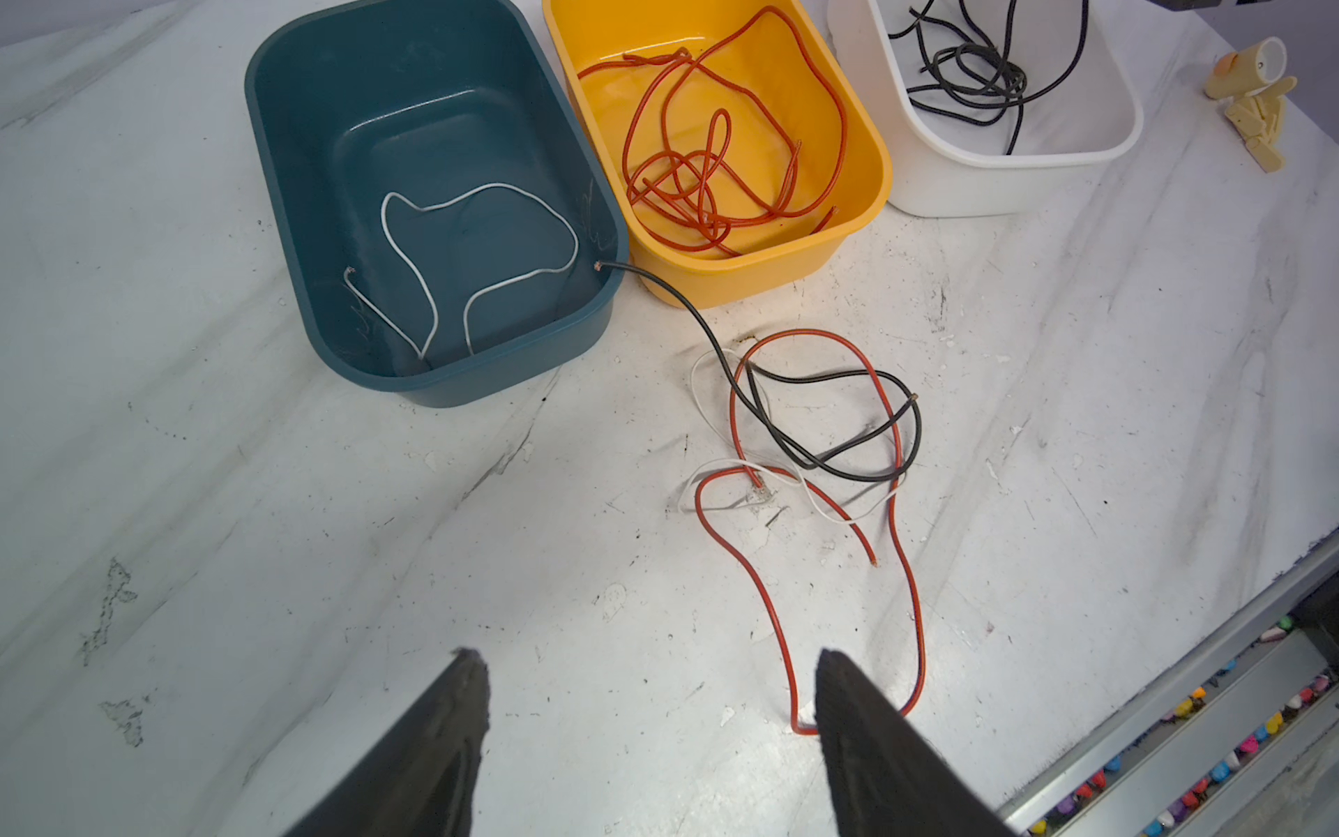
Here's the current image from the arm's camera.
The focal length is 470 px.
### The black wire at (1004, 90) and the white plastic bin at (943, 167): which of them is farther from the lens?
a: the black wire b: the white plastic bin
a

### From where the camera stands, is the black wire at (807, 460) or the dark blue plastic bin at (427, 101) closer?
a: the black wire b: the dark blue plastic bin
a

